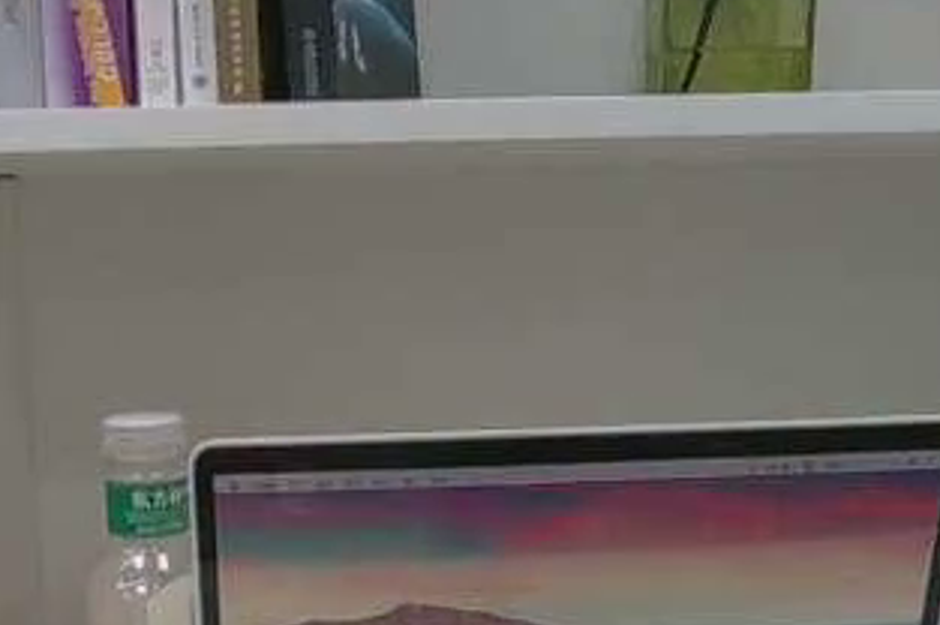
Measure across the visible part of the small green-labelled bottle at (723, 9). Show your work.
Real span ≈ 9.8 cm
Edges: (647, 9), (815, 9)
Span in pixels = 815 - 647 = 168 px
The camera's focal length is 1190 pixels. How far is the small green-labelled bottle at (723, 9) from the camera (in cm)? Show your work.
Distance from the camera = focal length · real span / span in pixels = 1190 · 9.8 / 168 = 69.4 cm
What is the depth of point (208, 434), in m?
0.779
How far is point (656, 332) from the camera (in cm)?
77.9
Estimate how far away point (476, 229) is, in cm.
76.3
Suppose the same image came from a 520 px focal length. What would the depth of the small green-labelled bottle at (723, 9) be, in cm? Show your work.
Distance from the camera = focal length · real span / span in pixels = 520 · 9.8 / 168 = 30.3 cm
